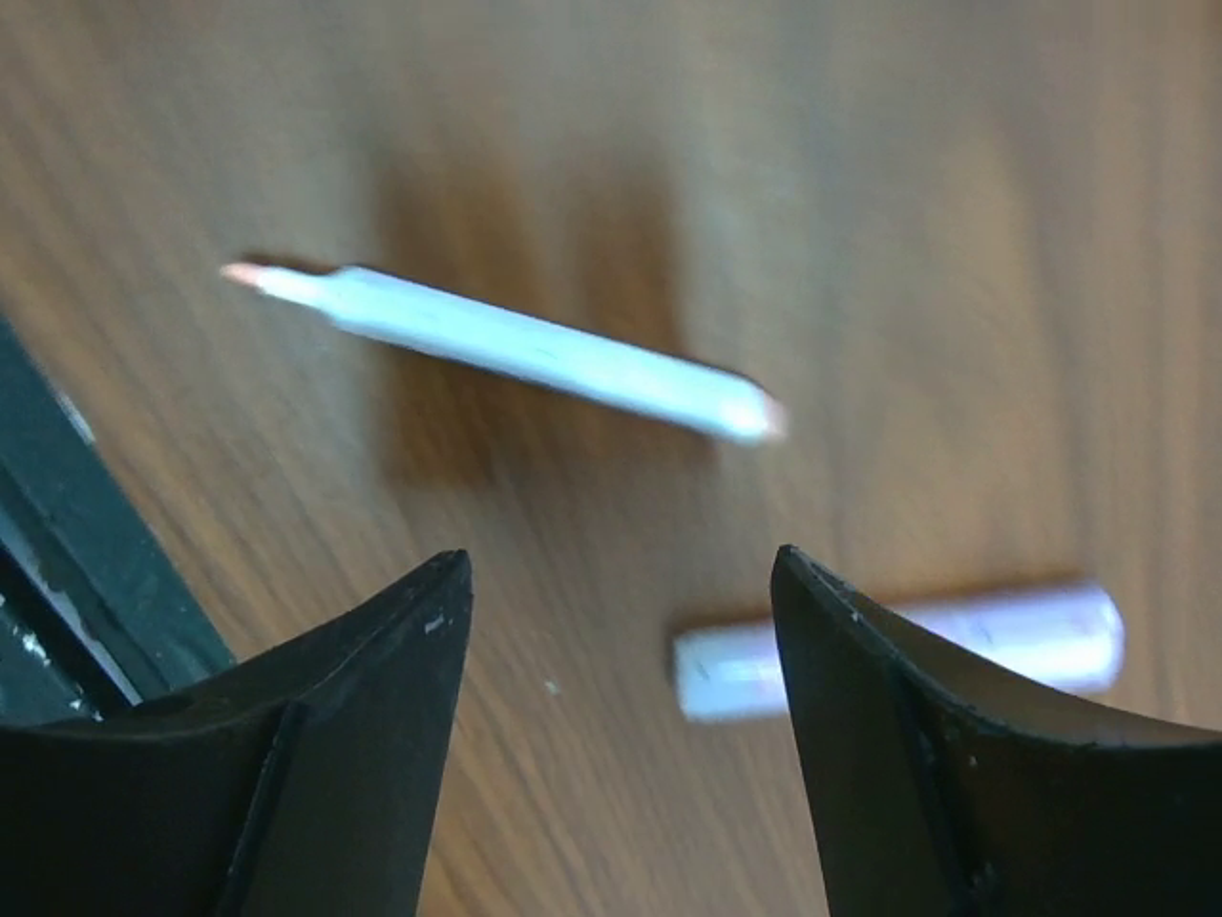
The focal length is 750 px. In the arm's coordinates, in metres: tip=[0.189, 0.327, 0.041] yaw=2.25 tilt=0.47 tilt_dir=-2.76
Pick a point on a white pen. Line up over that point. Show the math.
White pen: pixel (379, 306)
Going straight down, the gripper lands at: (602, 499)
Error right in the image ~ -0.043 m
Error up in the image ~ 0.047 m
Image right, in the arm's axes = (cos(yaw), sin(yaw)) = (cos(2.25), sin(2.25)) = (-0.628, 0.778)
Image up, in the arm's axes = (-sin(yaw), cos(yaw)) = (-0.778, -0.628)
Move = error right * image right + error up * image up = -0.043 * (-0.628, 0.778) + 0.047 * (-0.778, -0.628) = (-0.010, -0.063) m
Goal = tip + move = (0.189, 0.327) + (-0.010, -0.063) = (0.179, 0.264) m
Length of the move = sqrt((-0.010)**2 + (-0.063)**2) = 0.064 m
Lined up to begin with (within 0.02 m)? 0.064 >= 0.02, so no
